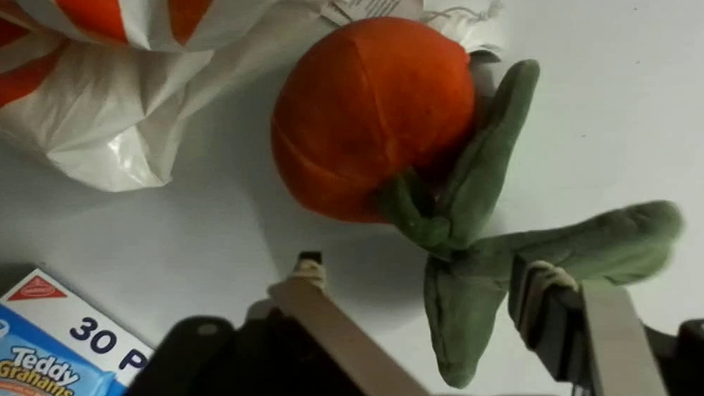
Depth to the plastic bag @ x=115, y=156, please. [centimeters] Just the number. 23.2
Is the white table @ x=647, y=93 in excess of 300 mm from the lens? no
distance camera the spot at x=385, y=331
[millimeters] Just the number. 319
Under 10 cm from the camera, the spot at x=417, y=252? no
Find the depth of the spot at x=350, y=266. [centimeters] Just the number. 30.0
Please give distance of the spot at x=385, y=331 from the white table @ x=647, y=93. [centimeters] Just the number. 19.0
